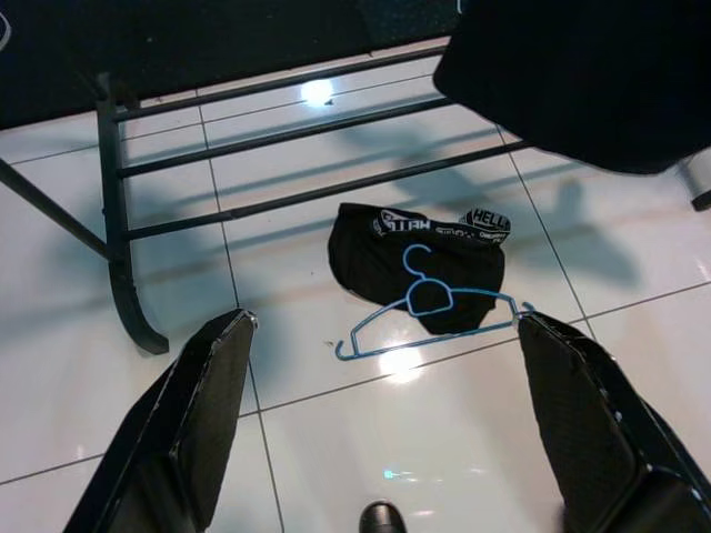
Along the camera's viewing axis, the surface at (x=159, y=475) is 68 mm out.
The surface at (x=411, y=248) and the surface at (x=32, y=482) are 684 mm apart.
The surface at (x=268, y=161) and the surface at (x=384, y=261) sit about 292 mm from each other.
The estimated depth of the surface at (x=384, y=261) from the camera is 788 mm.
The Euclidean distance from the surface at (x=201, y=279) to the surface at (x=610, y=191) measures 769 mm.
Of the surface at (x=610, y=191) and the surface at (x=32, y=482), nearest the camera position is the surface at (x=32, y=482).
